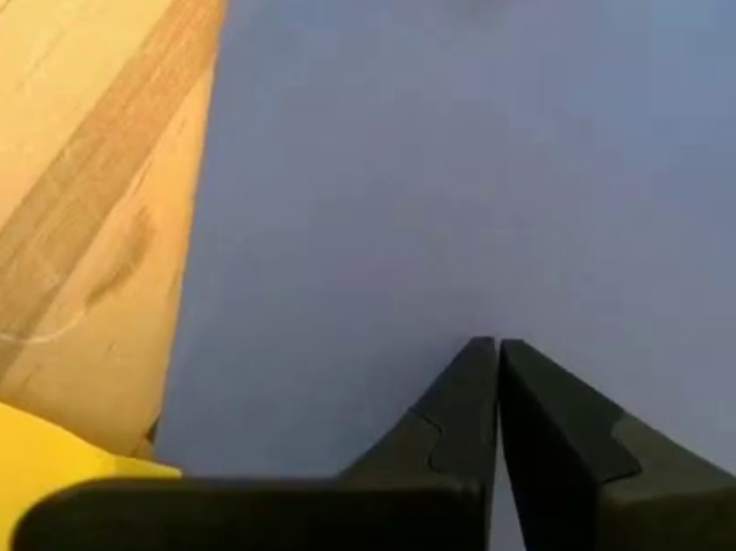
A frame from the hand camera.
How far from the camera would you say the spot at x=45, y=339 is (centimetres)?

~9.1 cm

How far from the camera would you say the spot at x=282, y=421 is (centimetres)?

~9.5 cm

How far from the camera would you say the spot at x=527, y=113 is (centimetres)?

~10.4 cm

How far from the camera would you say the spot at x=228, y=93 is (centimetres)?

~9.9 cm

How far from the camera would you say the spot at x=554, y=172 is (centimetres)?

~10.3 cm

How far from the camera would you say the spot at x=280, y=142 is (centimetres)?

~10.0 cm

